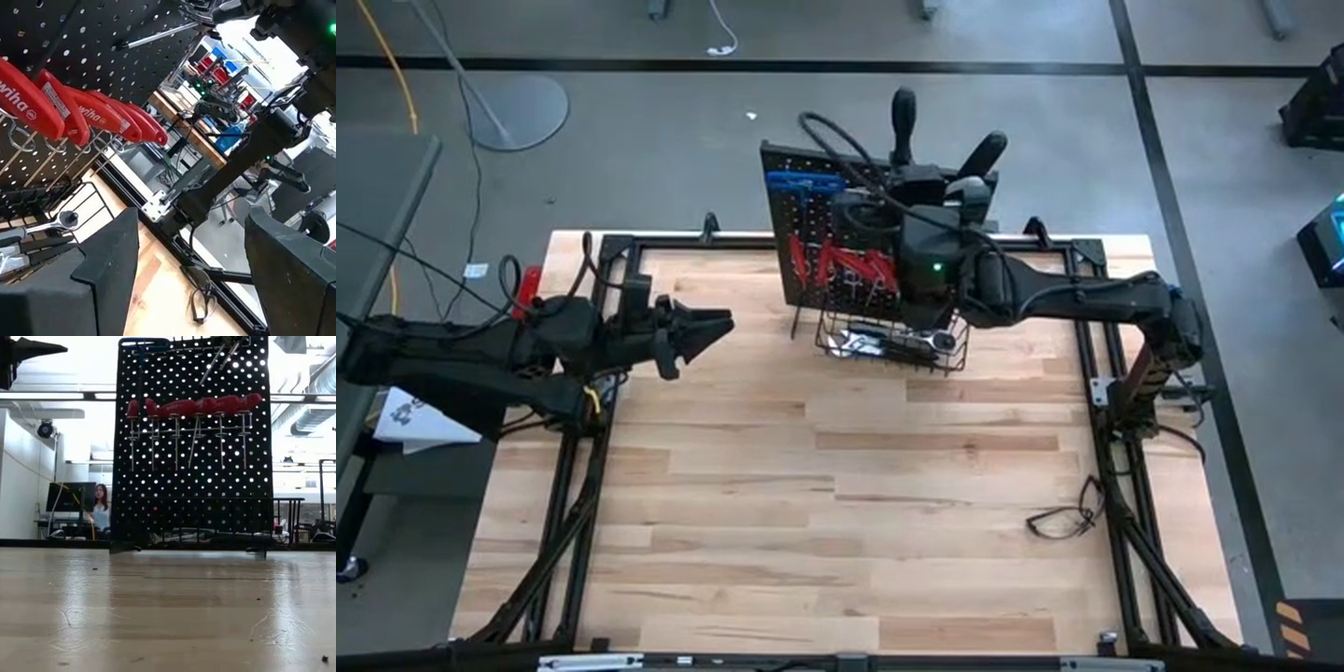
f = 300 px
Work out how far left or right the wrench at x=20, y=245 is from the claw. Measure in centimetres. Digits only. Count right as positive.

-21.4

How far forward must the end effector still travel before its fingertips draw level with the wrench at x=20, y=245? Measure in centimetres. Digits only.

25.9

What's the tool-frame vertical offset between the gripper's line and the wrench at x=20, y=245? Measure in centimetres. Digits only. Count up as positive.

-18.5

